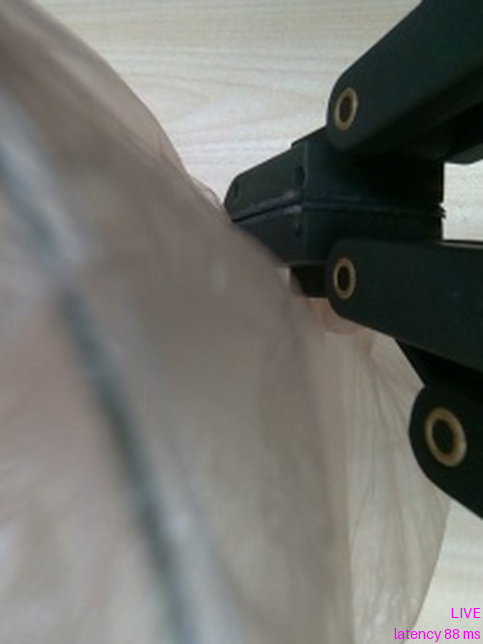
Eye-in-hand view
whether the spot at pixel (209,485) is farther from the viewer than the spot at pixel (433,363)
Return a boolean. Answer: true
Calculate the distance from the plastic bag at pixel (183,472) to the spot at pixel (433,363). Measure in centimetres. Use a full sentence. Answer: Going straight from the plastic bag at pixel (183,472) to the spot at pixel (433,363) covers 14.9 cm.
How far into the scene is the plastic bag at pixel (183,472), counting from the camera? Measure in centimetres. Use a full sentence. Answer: The plastic bag at pixel (183,472) is at a depth of 19.7 cm.
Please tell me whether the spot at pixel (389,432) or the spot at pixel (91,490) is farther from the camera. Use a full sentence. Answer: Between the spot at pixel (389,432) and the spot at pixel (91,490), the one lying at greater depth is the spot at pixel (91,490).
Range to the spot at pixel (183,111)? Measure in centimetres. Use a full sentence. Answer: In this image, the depth of the spot at pixel (183,111) is roughly 18.6 cm.
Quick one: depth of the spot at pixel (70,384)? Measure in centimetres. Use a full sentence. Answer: The photo places the spot at pixel (70,384) at a depth of 20.7 cm.
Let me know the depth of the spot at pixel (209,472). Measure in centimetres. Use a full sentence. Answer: The spot at pixel (209,472) is at a depth of 19.4 cm.
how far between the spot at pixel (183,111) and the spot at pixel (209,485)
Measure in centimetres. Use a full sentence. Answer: From the spot at pixel (183,111) to the spot at pixel (209,485) it is 14.3 cm.
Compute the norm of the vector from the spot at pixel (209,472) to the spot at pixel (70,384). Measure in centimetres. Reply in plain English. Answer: Straight-line distance, the spot at pixel (209,472) to the spot at pixel (70,384): 6.7 cm.
